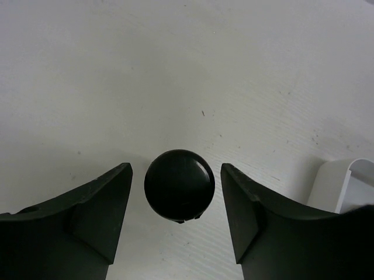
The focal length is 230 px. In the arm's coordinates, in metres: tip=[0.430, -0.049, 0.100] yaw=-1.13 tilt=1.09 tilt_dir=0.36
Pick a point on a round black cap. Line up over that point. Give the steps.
Round black cap: pixel (179, 186)
Spot straight below the gripper: (175, 168)
Offset right in the picture ≈ -0.001 m
Offset up in the picture ≈ -0.012 m
Picture right, in the arm's axes = (cos(yaw), sin(yaw)) = (cos(-1.13), sin(-1.13)) = (0.427, -0.904)
Picture up, in the arm's axes = (-sin(yaw), cos(yaw)) = (0.904, 0.427)
Move = offset right × picture right + offset up × picture up = -0.001 × (0.427, -0.904) + (-0.012) × (0.904, 0.427) = (-0.011, -0.004) m
Goal = tip + move = (0.430, -0.049) + (-0.011, -0.004) = (0.419, -0.053) m
Distance to move = √((-0.011)² + (-0.004)²) = 0.012 m
Lined up to begin with (within 0.02 m)? 0.012 < 0.02, so yes
